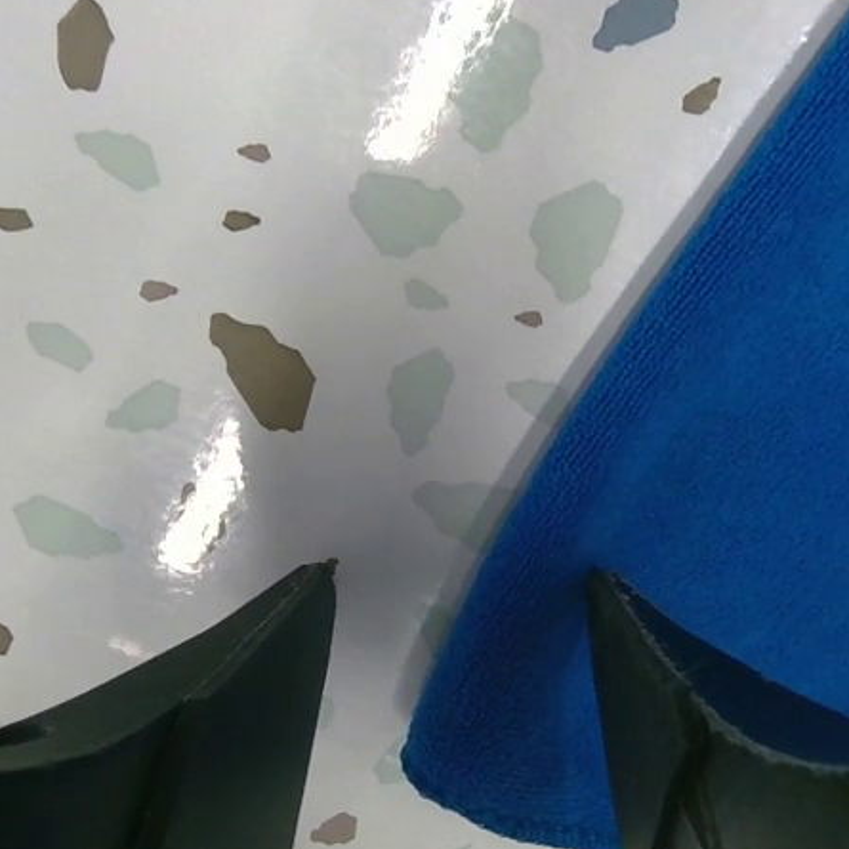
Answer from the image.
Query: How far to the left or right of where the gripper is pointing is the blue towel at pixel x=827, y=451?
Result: From here, 7.6 cm to the right.
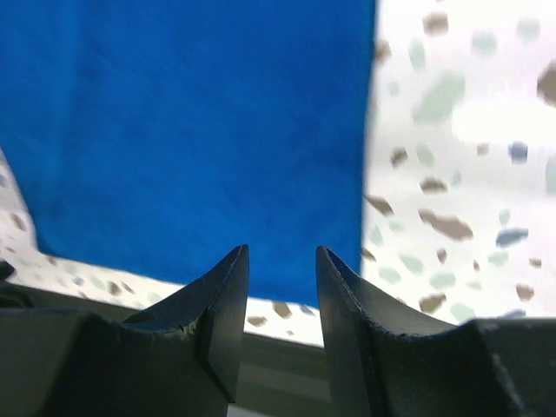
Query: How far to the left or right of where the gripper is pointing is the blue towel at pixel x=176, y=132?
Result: From here, 6.8 cm to the left.
